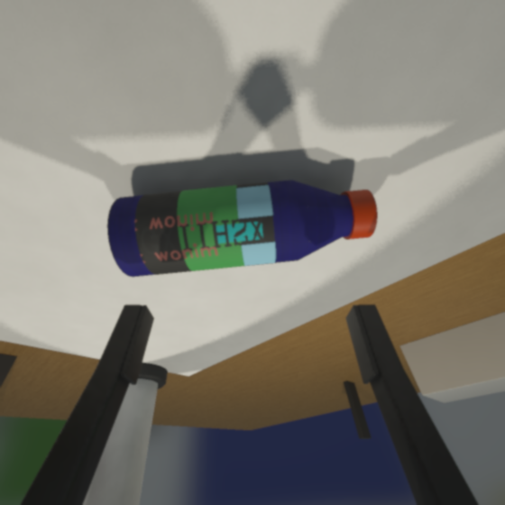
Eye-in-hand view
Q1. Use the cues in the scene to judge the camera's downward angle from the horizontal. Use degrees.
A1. 41

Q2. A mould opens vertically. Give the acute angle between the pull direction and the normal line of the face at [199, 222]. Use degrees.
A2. 52

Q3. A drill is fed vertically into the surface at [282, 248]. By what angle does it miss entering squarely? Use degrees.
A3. 7

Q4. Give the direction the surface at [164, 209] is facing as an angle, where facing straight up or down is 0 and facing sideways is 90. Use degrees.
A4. 74

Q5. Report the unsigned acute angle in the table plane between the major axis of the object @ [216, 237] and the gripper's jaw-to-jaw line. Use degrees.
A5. 5

